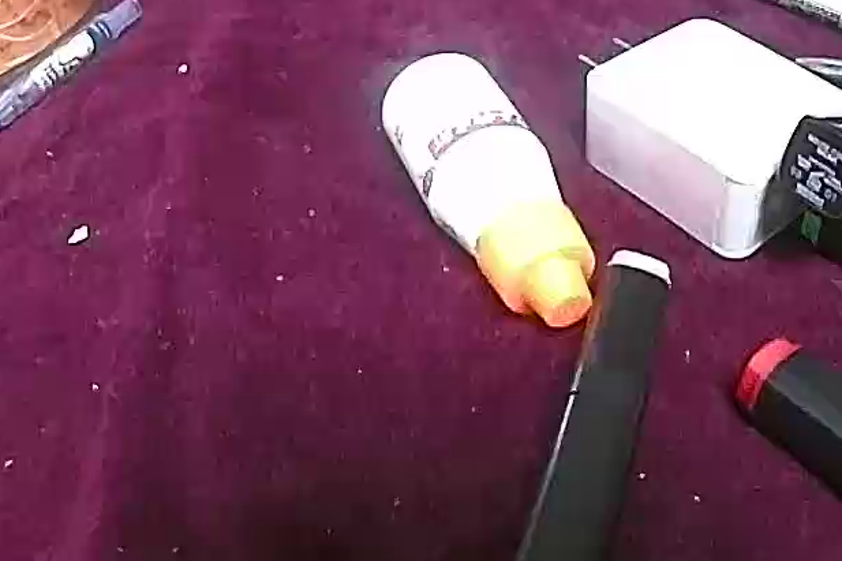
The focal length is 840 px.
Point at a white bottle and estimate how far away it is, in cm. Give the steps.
Pixel: (490, 180)
Endpoints: (437, 225), (552, 162)
Apparent size = sqrt((552 - 437)**2 + (225 - 162)**2) = 131 px
Actual size ~ 2.6 cm
Depth = focal length * actual size / apparent size = 840 * 2.6 / 131 = 16.7 cm
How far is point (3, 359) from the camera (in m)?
0.16
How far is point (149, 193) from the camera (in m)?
0.19
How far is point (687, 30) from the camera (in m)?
0.19
